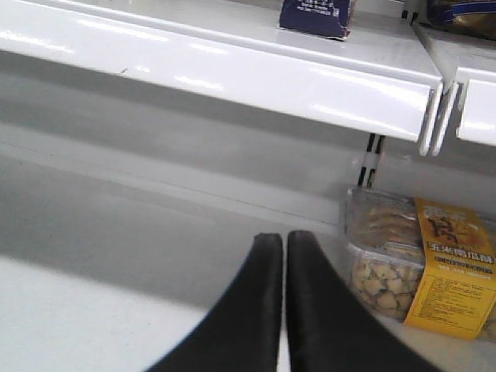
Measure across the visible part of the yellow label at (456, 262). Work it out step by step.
Physical size ≈ 14.5 cm
Opposite edges: (450, 335), (461, 209)
Size in pixels = sqrt((461 - 450)^2 + (335 - 209)^2) = 126 px
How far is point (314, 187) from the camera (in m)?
0.65
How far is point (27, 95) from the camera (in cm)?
69.5
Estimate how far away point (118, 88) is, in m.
0.66
